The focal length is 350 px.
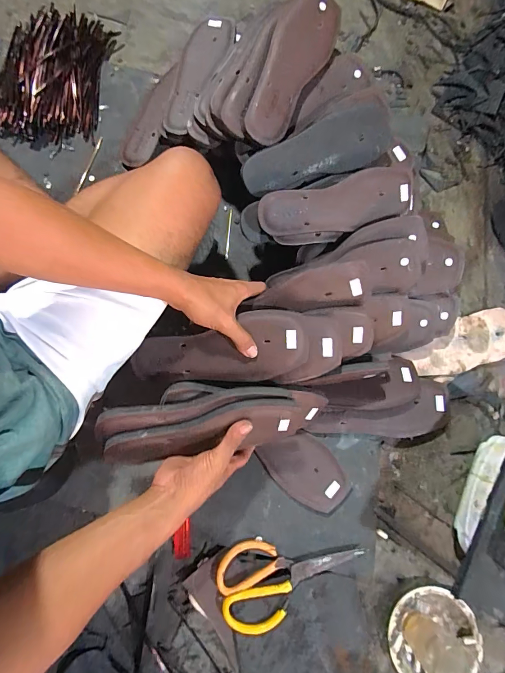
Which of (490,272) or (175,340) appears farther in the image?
(490,272)

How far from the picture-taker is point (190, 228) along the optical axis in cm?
44.1

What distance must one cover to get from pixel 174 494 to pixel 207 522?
0.167 m

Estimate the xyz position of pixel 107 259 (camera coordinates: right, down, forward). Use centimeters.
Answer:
(-15.0, -8.0, 34.5)

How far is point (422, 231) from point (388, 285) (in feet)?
0.302

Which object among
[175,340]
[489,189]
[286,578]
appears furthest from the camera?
[489,189]

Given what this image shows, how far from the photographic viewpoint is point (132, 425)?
43.0 centimetres

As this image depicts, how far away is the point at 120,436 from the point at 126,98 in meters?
0.661

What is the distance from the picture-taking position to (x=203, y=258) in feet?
1.978

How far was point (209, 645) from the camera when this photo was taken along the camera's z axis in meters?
0.549

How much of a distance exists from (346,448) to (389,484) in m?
0.088

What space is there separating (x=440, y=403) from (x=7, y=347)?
2.046ft

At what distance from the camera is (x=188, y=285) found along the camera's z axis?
1.335ft

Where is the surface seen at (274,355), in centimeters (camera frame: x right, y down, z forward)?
(2.7, 2.3, 46.5)

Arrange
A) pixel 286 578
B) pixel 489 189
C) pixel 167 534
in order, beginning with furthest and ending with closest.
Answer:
pixel 489 189
pixel 286 578
pixel 167 534

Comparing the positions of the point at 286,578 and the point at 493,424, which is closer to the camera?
the point at 286,578

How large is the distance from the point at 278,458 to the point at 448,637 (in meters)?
0.315

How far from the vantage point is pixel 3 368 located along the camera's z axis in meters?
0.366

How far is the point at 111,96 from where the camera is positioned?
0.657 m

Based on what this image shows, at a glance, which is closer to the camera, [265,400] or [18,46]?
[265,400]

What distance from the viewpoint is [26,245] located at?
296 millimetres

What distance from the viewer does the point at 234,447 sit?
0.438m

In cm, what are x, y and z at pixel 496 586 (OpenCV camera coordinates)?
(29.3, 29.9, 47.1)
